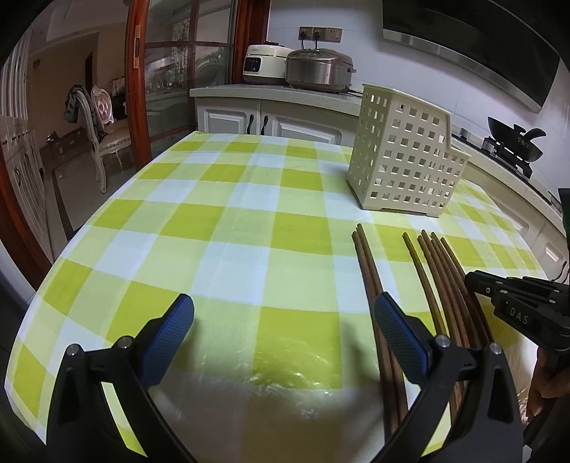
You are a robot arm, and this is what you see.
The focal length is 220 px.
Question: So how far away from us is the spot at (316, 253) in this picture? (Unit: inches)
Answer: 7.8

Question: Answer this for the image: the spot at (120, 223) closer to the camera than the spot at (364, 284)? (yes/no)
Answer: No

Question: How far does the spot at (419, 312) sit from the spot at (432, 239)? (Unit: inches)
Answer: 4.8

